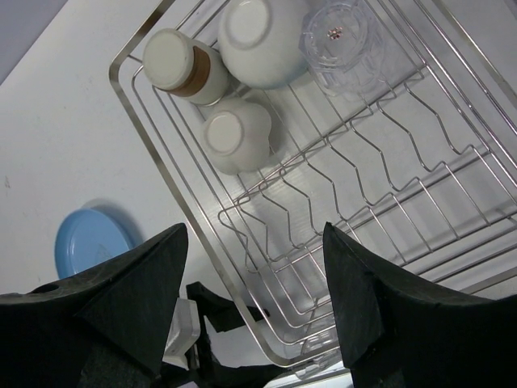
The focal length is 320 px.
Query: Estimate the real-world distance between the dish rack at pixel (406, 165) and the white bowl at pixel (234, 139). Give it in centimetres. Answer in JSON.
Result: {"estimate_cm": 20.1}
Query: How far does the camera sit from the white bowl at pixel (234, 139), in centimetres? Answer in JSON.
Result: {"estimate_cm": 37.3}
Query: Work out how far the dish rack is from the camera's viewpoint. Give it in centimetres. Answer in JSON.
Result: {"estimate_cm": 36.2}
Query: How wide is the white bowl at pixel (234, 139) from the gripper's point of view, in centimetres? Answer in JSON.
Result: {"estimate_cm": 8.2}
